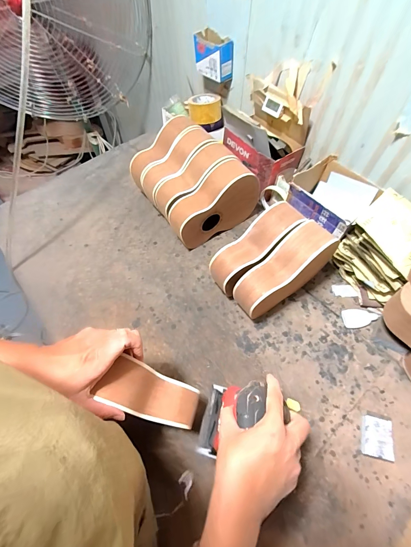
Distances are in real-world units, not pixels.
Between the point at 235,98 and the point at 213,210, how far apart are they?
44.7 centimetres

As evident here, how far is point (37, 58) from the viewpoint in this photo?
36.43 inches

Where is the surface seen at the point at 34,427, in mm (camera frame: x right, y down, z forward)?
(-125, 113, 191)

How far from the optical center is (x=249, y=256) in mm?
538

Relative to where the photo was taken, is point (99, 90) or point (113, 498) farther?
point (99, 90)

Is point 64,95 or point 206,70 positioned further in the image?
point 64,95

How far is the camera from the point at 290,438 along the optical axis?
0.301m

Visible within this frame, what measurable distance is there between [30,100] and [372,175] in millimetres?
1242

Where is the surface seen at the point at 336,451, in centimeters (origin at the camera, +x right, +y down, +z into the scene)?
(23.9, 32.7, 47.8)

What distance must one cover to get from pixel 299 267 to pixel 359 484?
1.283 feet

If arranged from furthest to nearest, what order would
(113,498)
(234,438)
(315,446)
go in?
1. (315,446)
2. (234,438)
3. (113,498)

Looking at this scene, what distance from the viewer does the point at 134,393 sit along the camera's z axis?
1.223 ft

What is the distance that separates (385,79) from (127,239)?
0.666 meters

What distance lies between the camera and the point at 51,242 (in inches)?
28.44

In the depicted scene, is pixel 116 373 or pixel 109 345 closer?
pixel 109 345

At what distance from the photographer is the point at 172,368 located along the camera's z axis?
0.562 meters

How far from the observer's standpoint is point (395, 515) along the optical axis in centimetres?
43.1

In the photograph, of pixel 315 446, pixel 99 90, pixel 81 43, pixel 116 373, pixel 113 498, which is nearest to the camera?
pixel 113 498

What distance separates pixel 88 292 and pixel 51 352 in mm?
335

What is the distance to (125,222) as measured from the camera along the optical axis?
75.5 centimetres

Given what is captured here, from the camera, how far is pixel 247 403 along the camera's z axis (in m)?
0.357

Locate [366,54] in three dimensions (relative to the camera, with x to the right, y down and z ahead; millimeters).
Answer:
(311, -424, 504)

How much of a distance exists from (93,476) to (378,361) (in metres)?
0.578
